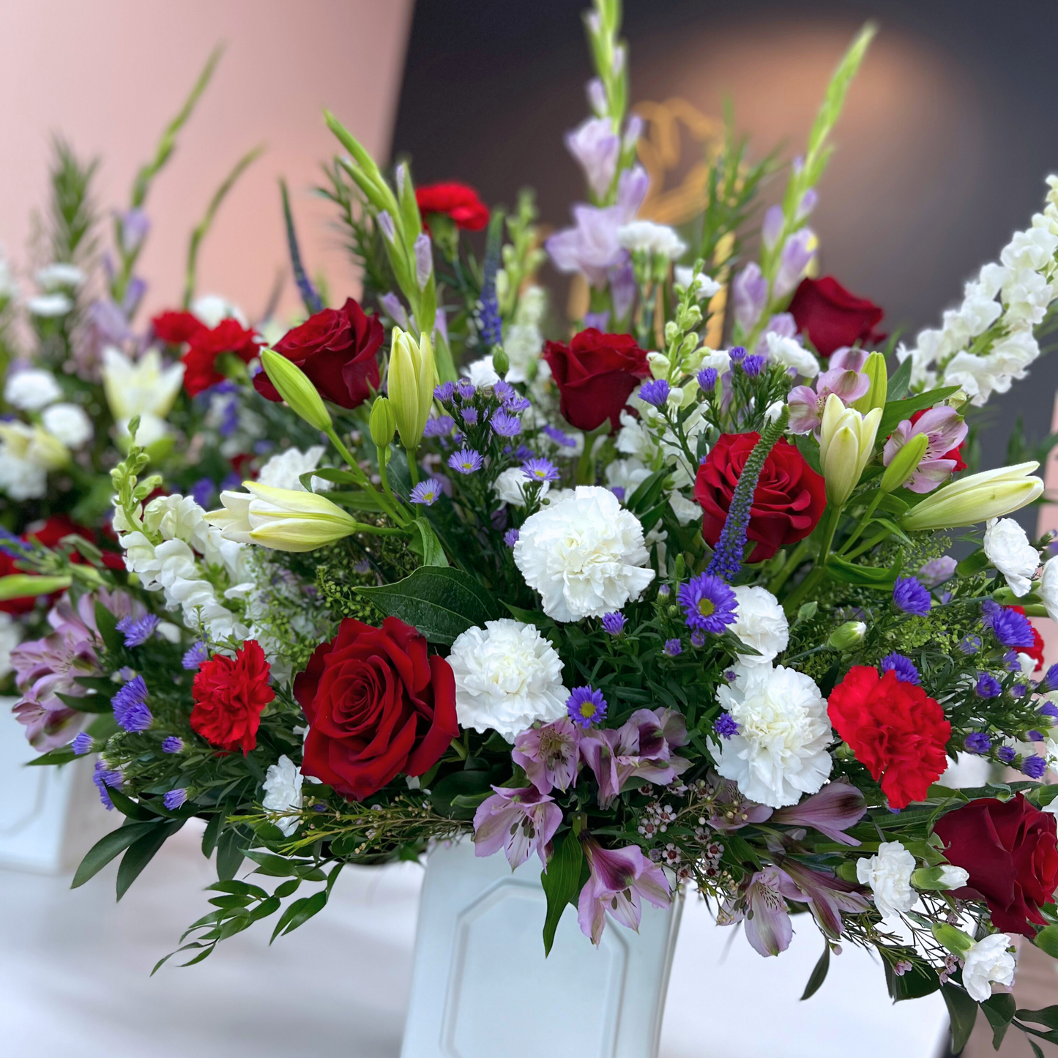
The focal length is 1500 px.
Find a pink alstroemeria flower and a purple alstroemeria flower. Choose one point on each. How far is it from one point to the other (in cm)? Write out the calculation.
Pink alstroemeria flower: at (618, 888), depth ~ 79.5 cm
Purple alstroemeria flower: at (636, 751), depth ~ 81.0 cm
Difference in the image plane ~ 7.1 cm
Depth difference = 81.0 - 79.5 = 1.5 cm
Total distance = sqrt(difference in the image plane**2 + depth difference**2) = sqrt(7.1**2 + 1.5**2) = 7.3 cm
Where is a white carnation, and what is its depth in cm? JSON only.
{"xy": [583, 554], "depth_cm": 79.5}
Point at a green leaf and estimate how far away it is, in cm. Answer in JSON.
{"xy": [435, 602], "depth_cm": 83.2}
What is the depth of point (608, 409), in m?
0.912
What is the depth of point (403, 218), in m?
0.964
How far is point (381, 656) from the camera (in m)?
0.792
